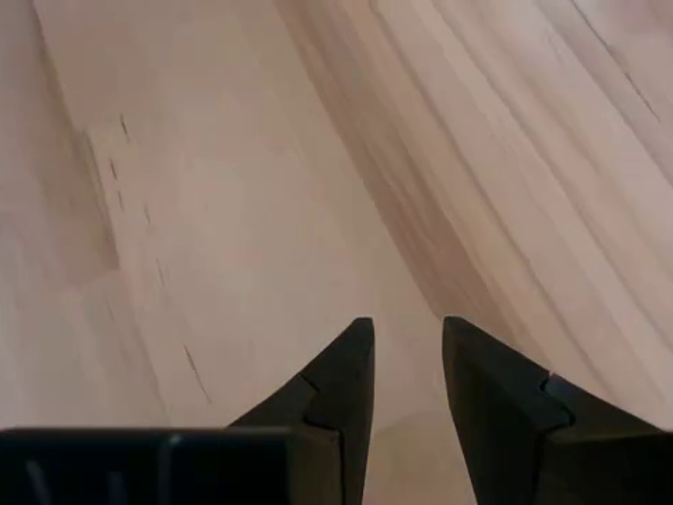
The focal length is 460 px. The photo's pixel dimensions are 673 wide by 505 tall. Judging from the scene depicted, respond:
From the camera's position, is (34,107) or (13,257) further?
(34,107)

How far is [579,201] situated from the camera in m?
0.213

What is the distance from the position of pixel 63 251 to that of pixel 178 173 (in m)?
0.057

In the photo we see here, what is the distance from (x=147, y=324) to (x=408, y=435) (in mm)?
113

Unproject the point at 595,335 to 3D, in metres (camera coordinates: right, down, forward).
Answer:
(0.115, 0.037, 0.192)

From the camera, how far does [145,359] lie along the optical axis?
18.3 cm

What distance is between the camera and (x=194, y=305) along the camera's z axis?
0.191 m

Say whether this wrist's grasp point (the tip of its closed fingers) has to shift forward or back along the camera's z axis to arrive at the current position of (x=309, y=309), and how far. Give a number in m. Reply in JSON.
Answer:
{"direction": "forward", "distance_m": 0.084}

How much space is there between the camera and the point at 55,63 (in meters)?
0.230

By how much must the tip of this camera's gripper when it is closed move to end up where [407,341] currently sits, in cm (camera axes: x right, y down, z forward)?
(1.1, 1.8, 8.1)

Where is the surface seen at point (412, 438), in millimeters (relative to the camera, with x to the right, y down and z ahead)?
(30, 73, 176)

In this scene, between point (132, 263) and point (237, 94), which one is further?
point (237, 94)

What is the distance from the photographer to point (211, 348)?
0.609ft

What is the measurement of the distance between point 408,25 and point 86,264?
0.200 m

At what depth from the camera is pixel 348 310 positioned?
19.2cm

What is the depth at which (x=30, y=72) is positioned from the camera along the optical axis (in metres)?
0.228

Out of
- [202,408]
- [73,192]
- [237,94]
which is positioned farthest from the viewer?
[237,94]

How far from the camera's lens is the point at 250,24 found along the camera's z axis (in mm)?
243

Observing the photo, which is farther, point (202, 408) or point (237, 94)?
point (237, 94)

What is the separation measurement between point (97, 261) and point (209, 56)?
0.115 meters

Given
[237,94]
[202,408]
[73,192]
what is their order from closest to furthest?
[202,408] → [73,192] → [237,94]

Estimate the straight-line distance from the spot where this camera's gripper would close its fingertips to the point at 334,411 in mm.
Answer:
49

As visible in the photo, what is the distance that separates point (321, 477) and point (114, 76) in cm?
23.6

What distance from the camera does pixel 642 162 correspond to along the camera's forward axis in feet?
0.730

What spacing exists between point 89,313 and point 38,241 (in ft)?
0.130

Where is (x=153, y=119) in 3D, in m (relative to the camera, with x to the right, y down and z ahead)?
(-0.086, -0.062, 0.221)

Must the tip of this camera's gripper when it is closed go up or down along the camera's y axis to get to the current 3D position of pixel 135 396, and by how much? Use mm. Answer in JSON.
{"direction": "down", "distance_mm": 36}
